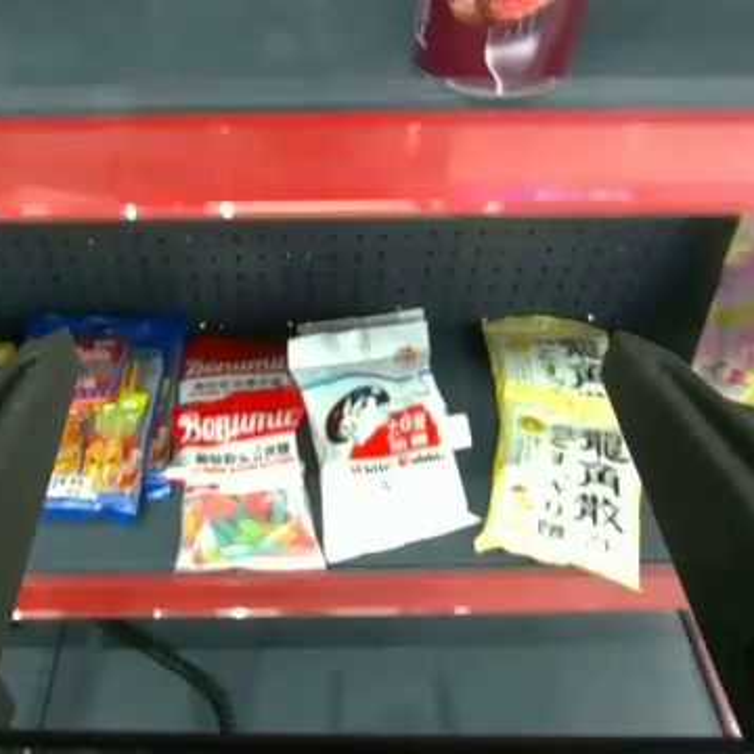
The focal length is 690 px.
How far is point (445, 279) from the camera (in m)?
0.73
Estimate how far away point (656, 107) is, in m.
0.27
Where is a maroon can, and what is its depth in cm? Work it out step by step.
Position in the image: (497, 38)
Edge pixels: (415, 49), (572, 49)
Span in the image = 572 - 415 = 157 px
Real span: about 6.0 cm
Depth = focal length * real span / span in the image = 690 * 6.0 / 157 = 26.4 cm
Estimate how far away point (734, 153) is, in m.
0.28
